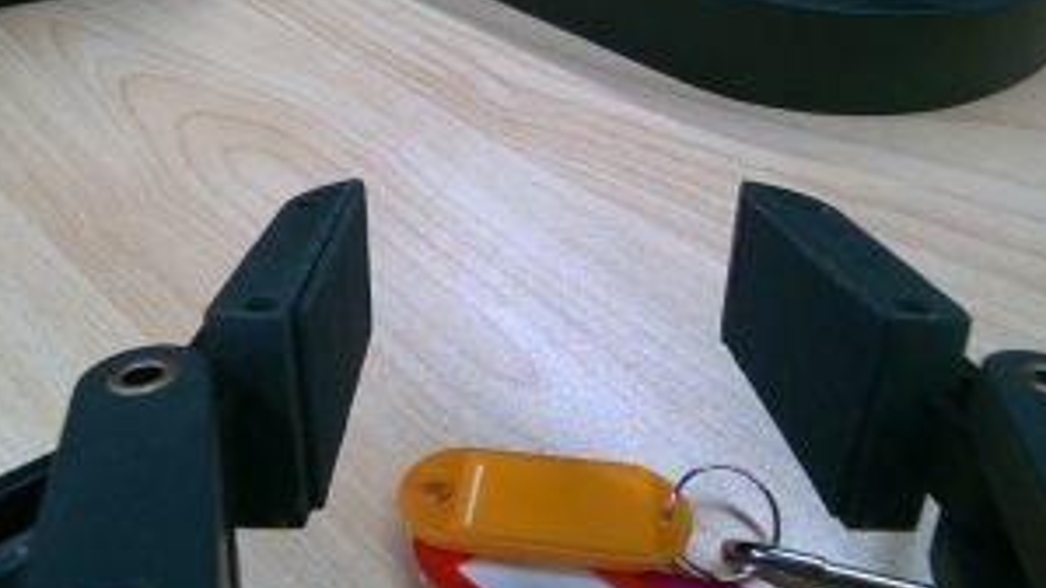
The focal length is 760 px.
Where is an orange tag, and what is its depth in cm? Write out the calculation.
Location: (512, 505)
Endpoints: (399, 495), (692, 524)
Apparent size = √((692 - 399)² + (524 - 495)²) = 294 px
True size ≈ 4.7 cm
Depth = focal length · true size / apparent size = 760 · 4.7 / 294 = 12.1 cm
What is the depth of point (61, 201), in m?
0.189
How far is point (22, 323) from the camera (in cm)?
16.5
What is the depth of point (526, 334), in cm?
15.4
